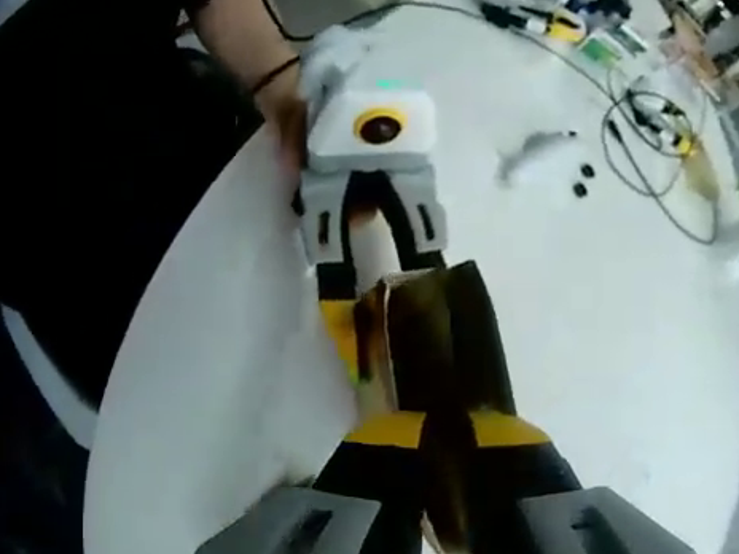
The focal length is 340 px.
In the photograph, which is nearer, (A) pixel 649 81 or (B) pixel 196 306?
(B) pixel 196 306

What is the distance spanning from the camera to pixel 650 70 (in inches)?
22.27

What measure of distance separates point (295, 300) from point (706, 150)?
113.9 cm

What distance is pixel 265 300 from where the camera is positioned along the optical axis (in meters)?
0.26

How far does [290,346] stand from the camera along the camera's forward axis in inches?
10.20

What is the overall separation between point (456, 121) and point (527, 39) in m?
0.31

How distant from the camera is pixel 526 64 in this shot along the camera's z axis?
1.364 feet

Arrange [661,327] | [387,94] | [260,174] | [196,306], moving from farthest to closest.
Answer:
[661,327] > [260,174] > [196,306] > [387,94]

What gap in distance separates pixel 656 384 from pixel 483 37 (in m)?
0.59

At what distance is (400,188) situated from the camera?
8.39 inches

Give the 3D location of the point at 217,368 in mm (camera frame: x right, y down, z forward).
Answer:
(-123, 72, 242)

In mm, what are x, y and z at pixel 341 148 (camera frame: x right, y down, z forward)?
(-18, -72, 184)

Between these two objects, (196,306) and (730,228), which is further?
(730,228)

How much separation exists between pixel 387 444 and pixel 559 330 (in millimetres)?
295

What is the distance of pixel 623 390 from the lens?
0.31 m

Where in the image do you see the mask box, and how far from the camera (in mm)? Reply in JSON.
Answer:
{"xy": [438, 346], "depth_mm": 116}

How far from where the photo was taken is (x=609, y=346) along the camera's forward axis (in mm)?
322

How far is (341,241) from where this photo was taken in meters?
0.20
